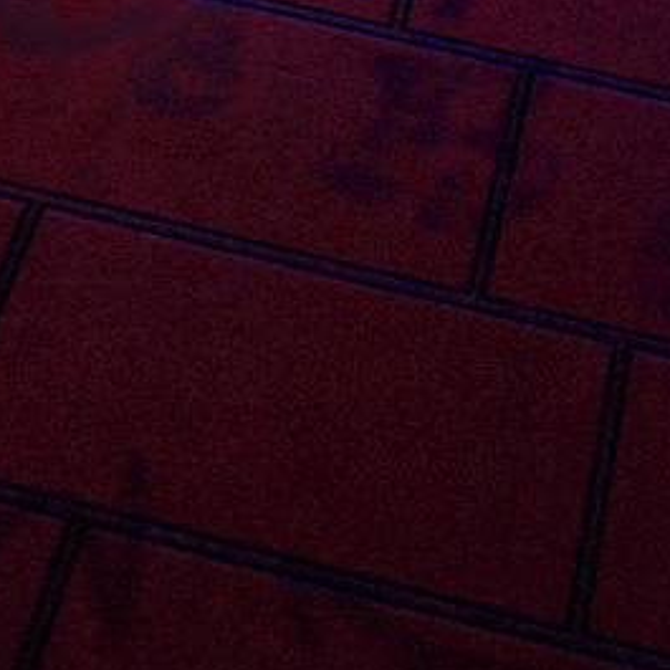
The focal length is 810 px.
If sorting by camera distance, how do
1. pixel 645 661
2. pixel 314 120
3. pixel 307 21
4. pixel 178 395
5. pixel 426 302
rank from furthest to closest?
pixel 307 21, pixel 314 120, pixel 426 302, pixel 178 395, pixel 645 661

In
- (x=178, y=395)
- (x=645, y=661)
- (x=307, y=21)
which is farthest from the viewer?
(x=307, y=21)

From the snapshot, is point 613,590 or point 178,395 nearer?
point 613,590

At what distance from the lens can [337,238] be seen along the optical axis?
1407 mm

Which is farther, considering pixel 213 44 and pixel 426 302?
pixel 213 44

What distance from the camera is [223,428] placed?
4.09 feet

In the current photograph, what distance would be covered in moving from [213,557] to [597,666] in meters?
0.58

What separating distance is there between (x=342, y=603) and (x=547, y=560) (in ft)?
1.03

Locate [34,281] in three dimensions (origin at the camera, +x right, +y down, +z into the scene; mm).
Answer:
(-491, -75, 1355)

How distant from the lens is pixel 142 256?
4.54ft

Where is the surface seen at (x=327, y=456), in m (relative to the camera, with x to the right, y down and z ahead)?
(-0.01, 0.19, 1.23)

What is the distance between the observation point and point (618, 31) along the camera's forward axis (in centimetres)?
162

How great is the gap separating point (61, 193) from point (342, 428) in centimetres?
63

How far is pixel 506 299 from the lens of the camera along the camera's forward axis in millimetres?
1364

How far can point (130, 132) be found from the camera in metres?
1.49

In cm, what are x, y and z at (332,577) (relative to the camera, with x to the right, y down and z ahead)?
(0, 36, 114)

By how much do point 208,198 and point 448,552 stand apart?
0.72 metres

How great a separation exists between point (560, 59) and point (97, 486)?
1.12m

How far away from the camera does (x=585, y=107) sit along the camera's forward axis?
154 centimetres

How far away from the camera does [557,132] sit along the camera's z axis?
1518 millimetres

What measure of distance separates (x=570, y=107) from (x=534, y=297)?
1.28ft

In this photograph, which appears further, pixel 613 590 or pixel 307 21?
pixel 307 21

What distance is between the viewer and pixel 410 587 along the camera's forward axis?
3.74ft
